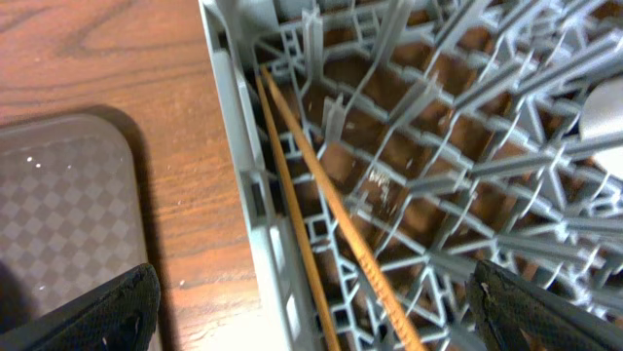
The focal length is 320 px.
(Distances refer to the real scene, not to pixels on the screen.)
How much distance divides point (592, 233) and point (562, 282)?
41mm

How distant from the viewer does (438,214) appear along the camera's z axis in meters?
0.252

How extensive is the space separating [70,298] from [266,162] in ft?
0.639

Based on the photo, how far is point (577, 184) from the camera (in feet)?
0.788

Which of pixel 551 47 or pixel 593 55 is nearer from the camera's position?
pixel 593 55

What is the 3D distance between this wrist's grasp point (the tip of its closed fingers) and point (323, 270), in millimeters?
155

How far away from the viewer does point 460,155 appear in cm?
25.3

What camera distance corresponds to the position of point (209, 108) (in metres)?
0.269

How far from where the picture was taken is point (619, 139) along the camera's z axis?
193 mm

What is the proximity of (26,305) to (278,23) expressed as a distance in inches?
12.01

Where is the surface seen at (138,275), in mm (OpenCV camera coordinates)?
(-47, 28, 87)

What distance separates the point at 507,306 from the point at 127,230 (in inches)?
10.54

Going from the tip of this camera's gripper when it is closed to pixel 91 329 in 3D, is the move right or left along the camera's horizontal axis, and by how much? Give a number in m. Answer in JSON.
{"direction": "left", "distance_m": 0.048}

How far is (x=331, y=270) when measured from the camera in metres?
0.244

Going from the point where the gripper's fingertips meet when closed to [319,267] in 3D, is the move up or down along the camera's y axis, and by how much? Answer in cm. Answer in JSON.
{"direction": "down", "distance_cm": 3.8}

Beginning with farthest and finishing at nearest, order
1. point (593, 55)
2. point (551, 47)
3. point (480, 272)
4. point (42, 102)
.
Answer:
1. point (42, 102)
2. point (551, 47)
3. point (593, 55)
4. point (480, 272)

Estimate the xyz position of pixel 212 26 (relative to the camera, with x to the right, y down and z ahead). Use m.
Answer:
(-0.053, -0.081, 0.174)

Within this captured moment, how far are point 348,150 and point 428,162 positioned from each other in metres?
0.063

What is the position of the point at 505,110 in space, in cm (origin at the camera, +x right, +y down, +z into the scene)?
(15.6, -5.0, 24.9)

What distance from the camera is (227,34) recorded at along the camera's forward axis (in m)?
0.184

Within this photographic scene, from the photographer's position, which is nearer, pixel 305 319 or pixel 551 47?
pixel 305 319

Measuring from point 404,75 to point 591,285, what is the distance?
20.5 cm

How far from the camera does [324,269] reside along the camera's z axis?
244 mm

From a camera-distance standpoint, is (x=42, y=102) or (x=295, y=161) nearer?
(x=295, y=161)

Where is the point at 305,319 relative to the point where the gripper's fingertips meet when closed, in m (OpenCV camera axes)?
(-0.002, 0.054, 0.098)

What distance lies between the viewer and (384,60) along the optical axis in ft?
0.796

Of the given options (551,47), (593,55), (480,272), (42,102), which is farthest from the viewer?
(42,102)
